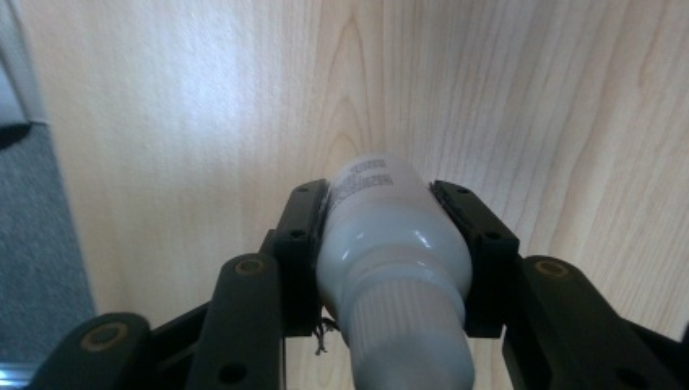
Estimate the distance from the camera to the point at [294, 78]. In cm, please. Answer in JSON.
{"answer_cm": 14.7}

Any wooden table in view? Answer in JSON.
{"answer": true}

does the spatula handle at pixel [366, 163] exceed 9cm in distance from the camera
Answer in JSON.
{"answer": null}

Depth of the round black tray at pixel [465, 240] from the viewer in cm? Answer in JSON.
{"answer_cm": null}

